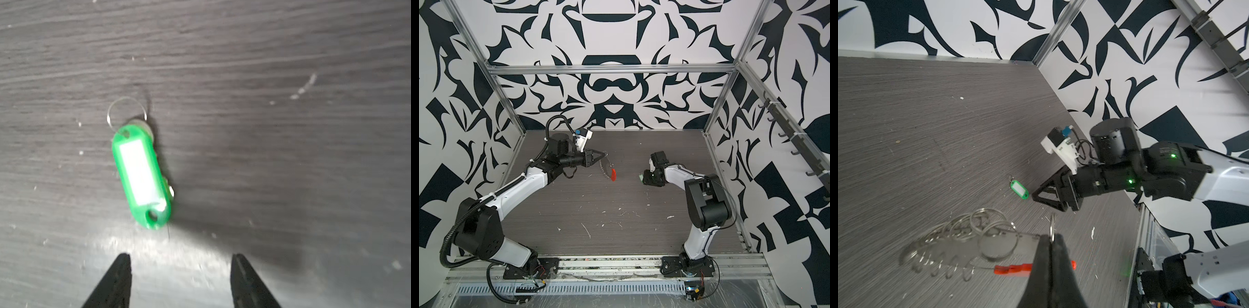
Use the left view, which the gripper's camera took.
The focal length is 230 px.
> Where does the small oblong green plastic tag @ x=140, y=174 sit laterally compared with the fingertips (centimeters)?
left 1.8 cm
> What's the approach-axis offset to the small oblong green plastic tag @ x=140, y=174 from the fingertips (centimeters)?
2.9 cm
